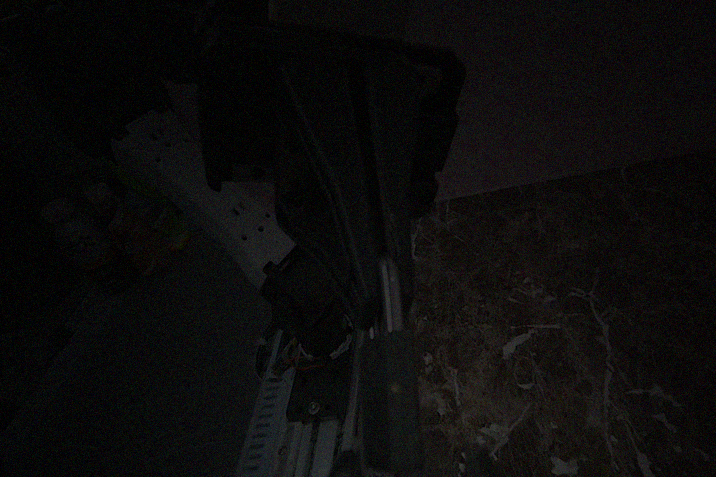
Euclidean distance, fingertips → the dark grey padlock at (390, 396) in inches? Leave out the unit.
0.7
